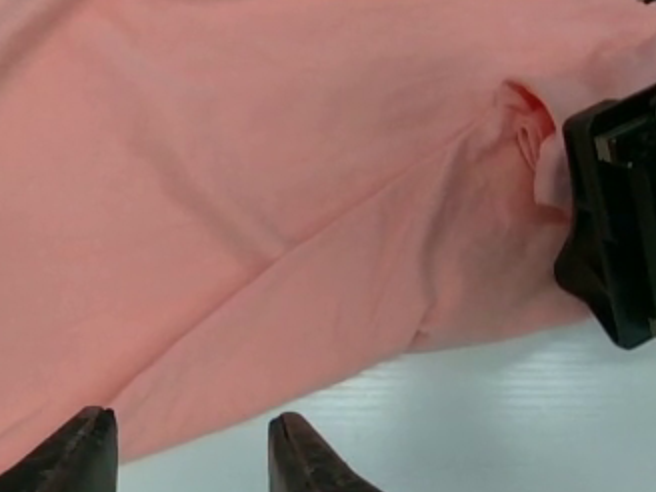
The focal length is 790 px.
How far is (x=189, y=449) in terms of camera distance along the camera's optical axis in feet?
1.157

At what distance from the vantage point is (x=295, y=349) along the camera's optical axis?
1.204 feet

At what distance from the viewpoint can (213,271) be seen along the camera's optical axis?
0.371 meters

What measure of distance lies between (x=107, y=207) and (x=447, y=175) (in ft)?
0.541

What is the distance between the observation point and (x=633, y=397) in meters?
0.408

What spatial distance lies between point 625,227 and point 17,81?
0.276 meters

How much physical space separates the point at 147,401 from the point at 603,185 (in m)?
0.209

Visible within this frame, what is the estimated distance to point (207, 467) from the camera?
353 mm

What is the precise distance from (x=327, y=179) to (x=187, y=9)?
11.0 centimetres

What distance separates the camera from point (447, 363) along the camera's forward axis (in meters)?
0.390

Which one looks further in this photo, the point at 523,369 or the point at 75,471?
the point at 523,369

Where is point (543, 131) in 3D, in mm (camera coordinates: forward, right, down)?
(391, 99, -52)

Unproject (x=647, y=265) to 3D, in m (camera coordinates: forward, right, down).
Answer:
(0.316, 0.120, 0.008)

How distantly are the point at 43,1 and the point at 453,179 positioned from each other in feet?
0.715

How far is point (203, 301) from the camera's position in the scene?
367mm

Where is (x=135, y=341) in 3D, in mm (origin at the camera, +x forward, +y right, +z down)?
(356, -90, 44)

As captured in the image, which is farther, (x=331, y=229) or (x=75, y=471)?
(x=331, y=229)

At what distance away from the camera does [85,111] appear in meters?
0.374

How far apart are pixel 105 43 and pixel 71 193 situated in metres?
0.077

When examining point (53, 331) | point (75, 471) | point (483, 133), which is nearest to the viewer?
point (75, 471)

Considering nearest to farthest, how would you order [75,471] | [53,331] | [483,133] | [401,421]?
[75,471] < [53,331] < [401,421] < [483,133]

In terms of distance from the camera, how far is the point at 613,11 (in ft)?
1.484

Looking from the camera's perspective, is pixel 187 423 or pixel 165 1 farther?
pixel 165 1
